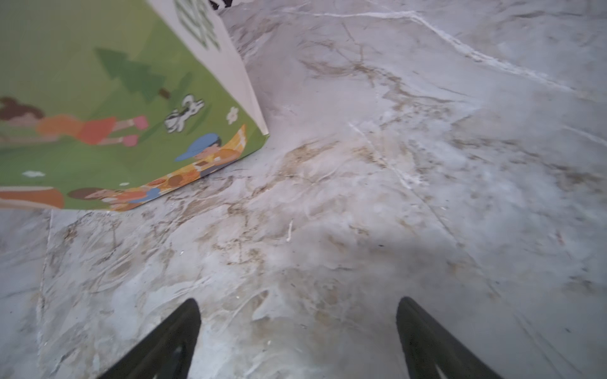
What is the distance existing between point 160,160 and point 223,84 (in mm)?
88

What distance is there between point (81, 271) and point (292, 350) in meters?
0.248

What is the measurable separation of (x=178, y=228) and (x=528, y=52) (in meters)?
0.368

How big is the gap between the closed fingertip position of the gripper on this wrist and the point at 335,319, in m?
0.066

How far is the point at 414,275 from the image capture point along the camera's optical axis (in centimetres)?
14.4

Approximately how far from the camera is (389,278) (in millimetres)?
147

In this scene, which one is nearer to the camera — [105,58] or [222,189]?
[105,58]

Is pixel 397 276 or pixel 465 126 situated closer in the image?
pixel 397 276

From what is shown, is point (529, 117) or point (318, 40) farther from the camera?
point (318, 40)

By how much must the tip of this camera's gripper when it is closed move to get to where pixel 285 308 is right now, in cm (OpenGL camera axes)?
(-1.1, -3.3, -6.3)

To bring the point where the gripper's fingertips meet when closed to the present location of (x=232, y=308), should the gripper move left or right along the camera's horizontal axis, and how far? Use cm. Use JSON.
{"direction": "left", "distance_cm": 5.4}

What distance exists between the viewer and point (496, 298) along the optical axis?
126mm

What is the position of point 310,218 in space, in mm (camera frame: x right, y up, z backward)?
(10, -24, -184)

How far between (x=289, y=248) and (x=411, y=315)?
107 millimetres

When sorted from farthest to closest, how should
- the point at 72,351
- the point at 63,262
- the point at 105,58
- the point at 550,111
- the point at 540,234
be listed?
the point at 63,262, the point at 72,351, the point at 550,111, the point at 540,234, the point at 105,58

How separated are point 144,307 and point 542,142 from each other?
347 mm

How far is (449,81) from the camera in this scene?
20.4 centimetres

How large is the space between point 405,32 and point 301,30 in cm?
14.6

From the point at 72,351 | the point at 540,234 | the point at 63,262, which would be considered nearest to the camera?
the point at 540,234

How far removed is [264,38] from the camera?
1.105ft

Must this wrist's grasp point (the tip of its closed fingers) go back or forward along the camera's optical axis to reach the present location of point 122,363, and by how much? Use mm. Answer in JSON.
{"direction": "back", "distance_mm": 34}

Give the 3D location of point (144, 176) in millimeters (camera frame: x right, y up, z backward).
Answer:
(-143, 11, -195)

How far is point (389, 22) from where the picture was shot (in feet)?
0.877

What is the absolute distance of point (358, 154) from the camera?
0.648 ft

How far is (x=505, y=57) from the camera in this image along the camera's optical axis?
197 millimetres

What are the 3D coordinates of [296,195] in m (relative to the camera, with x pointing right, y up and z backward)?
(-0.003, -0.005, -0.198)

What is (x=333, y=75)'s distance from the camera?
10.00 inches
